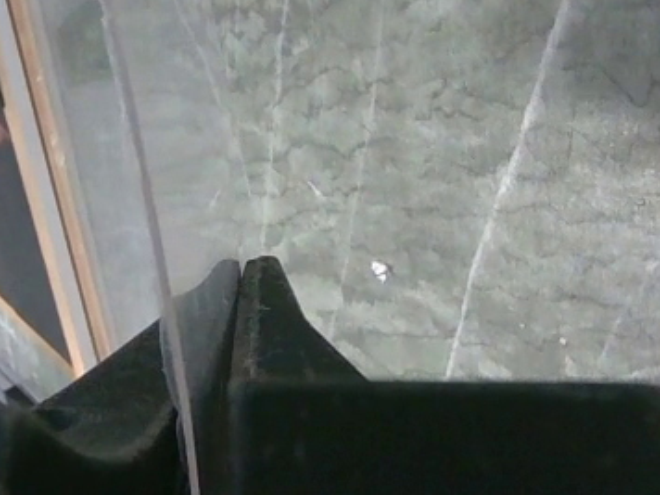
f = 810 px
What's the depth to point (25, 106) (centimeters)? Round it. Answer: 34cm.
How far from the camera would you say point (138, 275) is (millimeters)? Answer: 356mm.
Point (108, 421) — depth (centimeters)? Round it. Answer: 7cm.
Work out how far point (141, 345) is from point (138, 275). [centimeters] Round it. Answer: 26cm.
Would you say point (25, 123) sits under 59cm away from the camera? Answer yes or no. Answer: Yes.
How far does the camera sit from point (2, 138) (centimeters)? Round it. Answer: 42cm.
